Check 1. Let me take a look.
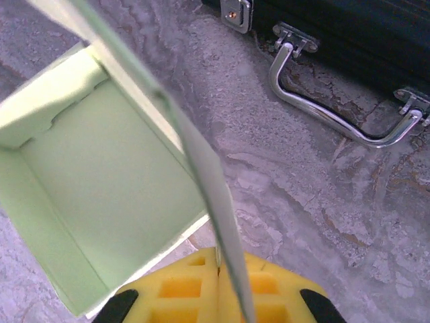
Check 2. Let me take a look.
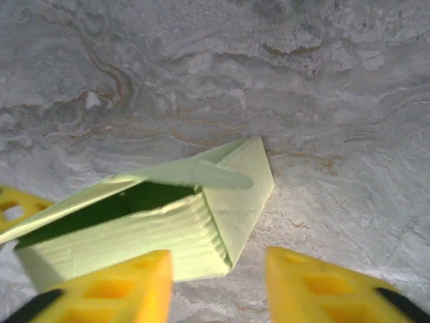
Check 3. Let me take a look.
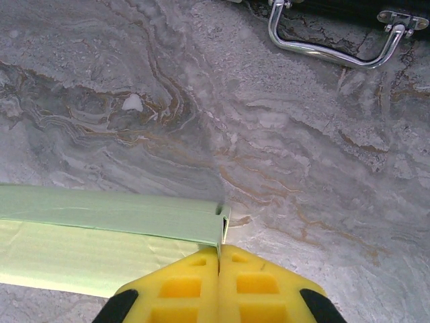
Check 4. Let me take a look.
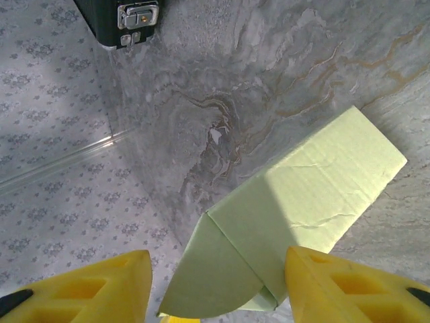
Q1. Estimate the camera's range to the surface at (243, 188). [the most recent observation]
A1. 4.0 inches.

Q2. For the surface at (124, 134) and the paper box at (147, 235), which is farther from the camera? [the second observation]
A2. The surface at (124, 134).

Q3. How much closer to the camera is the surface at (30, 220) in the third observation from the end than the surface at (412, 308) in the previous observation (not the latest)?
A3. 1.9 inches.

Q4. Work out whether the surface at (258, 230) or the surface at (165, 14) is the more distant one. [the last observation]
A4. The surface at (165, 14).

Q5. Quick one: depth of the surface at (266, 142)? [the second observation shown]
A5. 7.8 inches.

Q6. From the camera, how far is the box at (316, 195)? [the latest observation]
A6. 4.3 inches.

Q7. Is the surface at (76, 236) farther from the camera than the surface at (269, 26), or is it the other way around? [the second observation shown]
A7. The surface at (269, 26).

